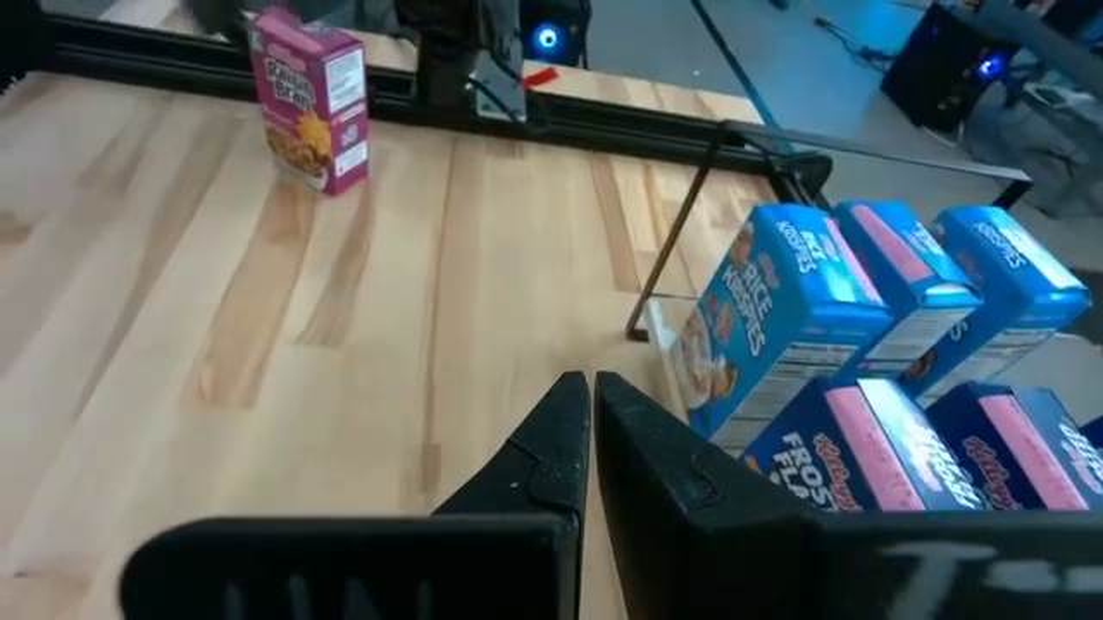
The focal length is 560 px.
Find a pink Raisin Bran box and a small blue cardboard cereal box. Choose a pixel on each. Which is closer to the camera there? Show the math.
Pink Raisin Bran box: at (307, 57), depth ≈ 38.2 cm
Small blue cardboard cereal box: at (928, 291), depth ≈ 25.4 cm
Depths: 25.4 < 38.2
Closer to the camera: small blue cardboard cereal box
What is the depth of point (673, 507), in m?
0.061
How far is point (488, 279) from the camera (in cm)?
43.6
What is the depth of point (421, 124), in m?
0.558
